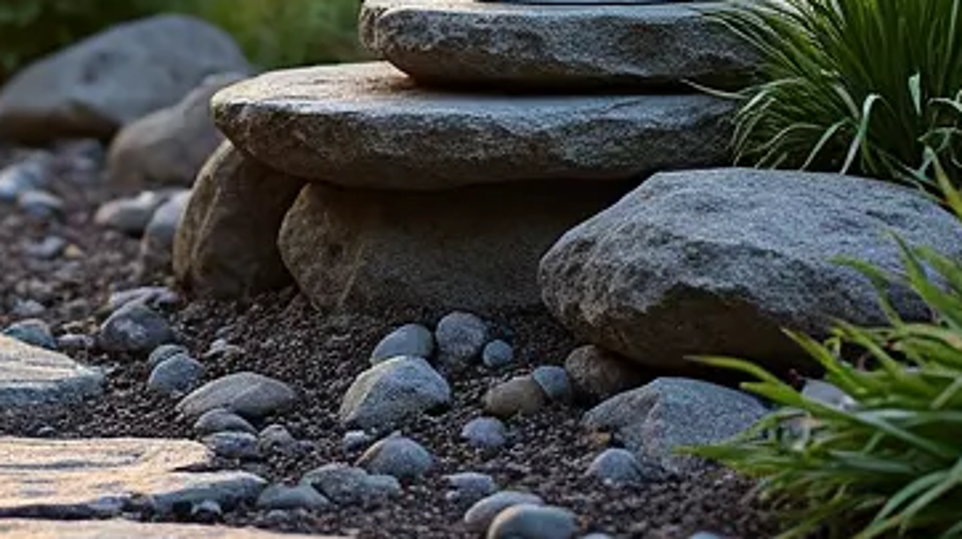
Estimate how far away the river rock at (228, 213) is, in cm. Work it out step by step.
Edge pixels: (231, 143), (230, 301)
Actual size ≈ 35.3 cm
Size in pixels = √((231 - 230)² + (301 - 143)²) = 158 px
Focal length ≈ 2840 px
Distance = focal length × actual size / size in pixels = 2840 × 35.3 / 158 = 634.5 cm
